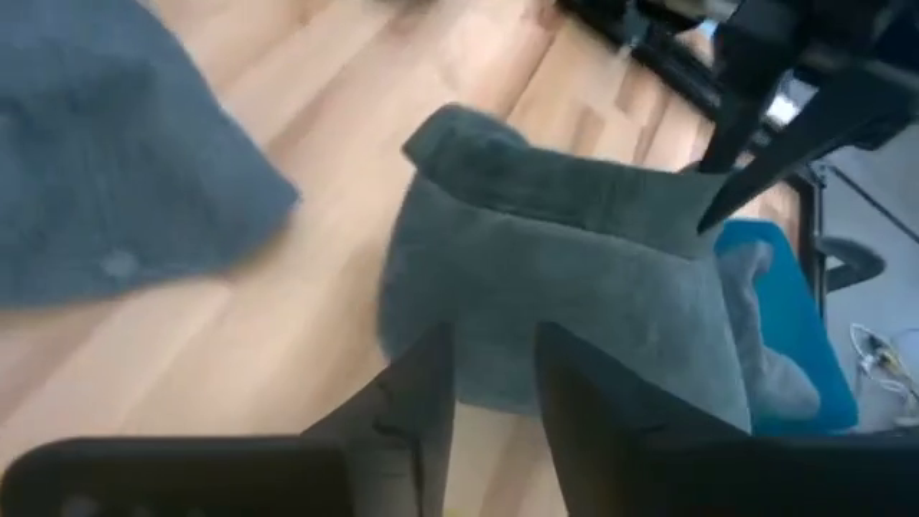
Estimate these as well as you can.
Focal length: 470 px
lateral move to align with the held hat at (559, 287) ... Right by 2.8 cm
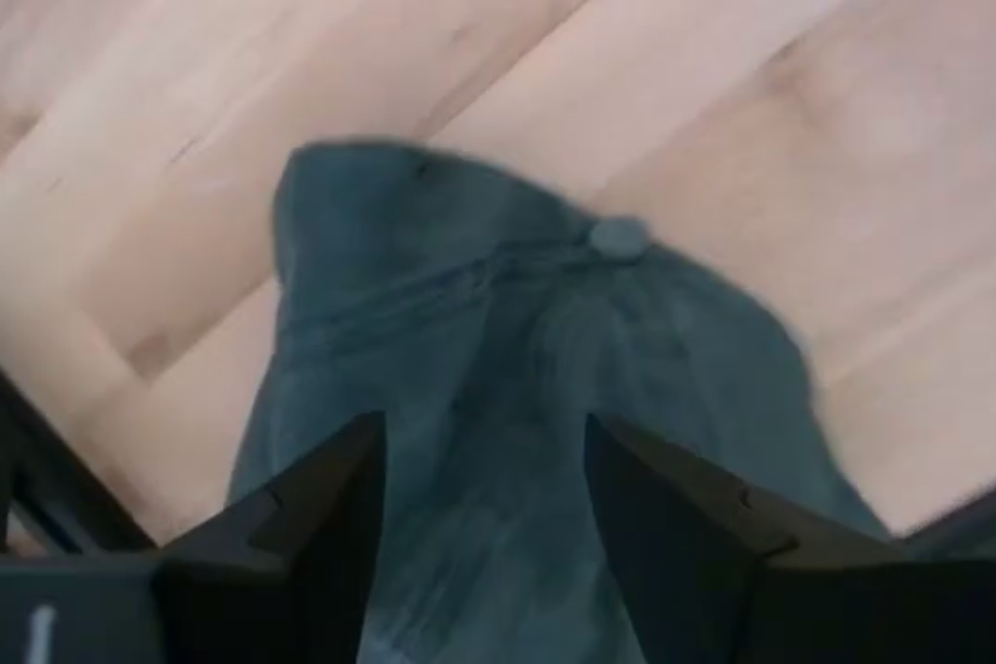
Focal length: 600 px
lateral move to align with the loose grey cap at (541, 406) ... Right by 2.5 cm
